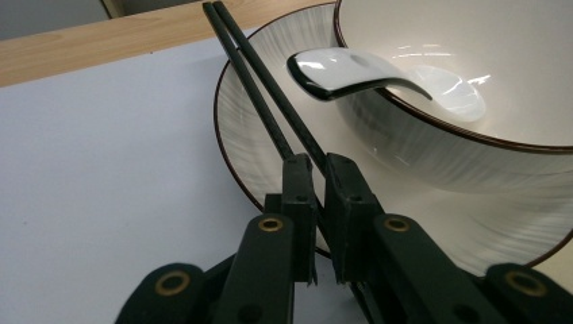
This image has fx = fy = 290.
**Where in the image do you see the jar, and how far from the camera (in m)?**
can't see any jar

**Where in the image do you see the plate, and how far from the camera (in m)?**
x=250, y=145, 0.148 meters

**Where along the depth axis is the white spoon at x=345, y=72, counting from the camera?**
0.075 meters

